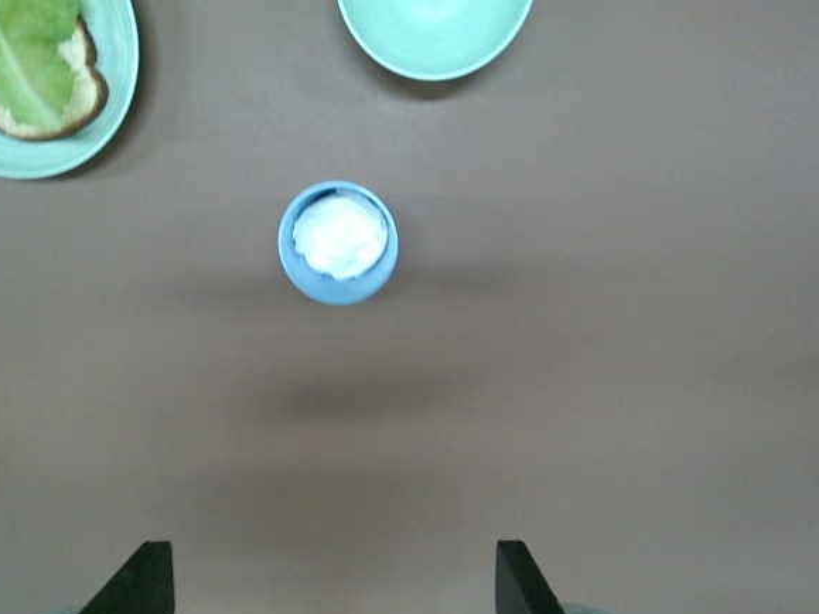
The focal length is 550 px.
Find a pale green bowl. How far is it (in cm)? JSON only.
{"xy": [420, 38], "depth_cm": 40.9}
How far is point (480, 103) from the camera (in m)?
0.431
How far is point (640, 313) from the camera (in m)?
0.483
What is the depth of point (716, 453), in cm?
52.6
